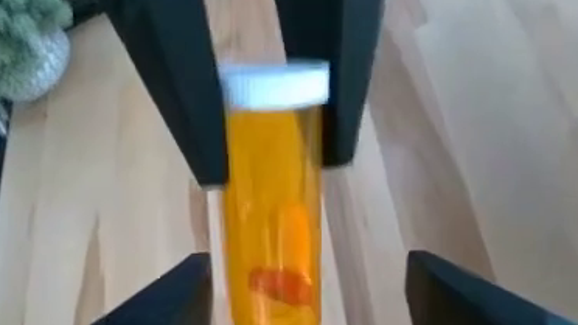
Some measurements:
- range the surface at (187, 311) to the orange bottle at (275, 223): 2.4 cm
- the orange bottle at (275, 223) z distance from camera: 9.5 cm
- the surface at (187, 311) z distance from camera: 8.0 cm
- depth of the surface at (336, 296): 30.6 cm
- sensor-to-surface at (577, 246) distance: 26.9 cm
